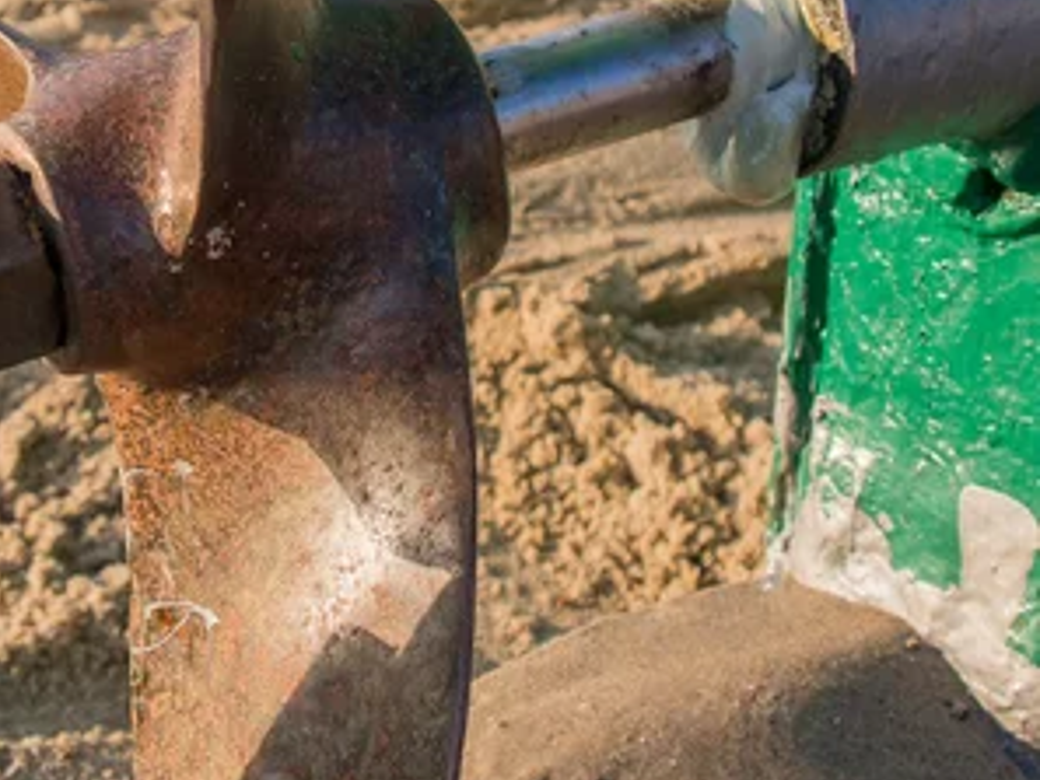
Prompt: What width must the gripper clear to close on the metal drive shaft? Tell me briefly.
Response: I'd say 33mm.

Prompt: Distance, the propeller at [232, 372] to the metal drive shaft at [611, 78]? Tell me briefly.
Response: Just about 143mm.

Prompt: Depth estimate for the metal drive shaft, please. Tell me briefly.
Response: Roughly 895mm.

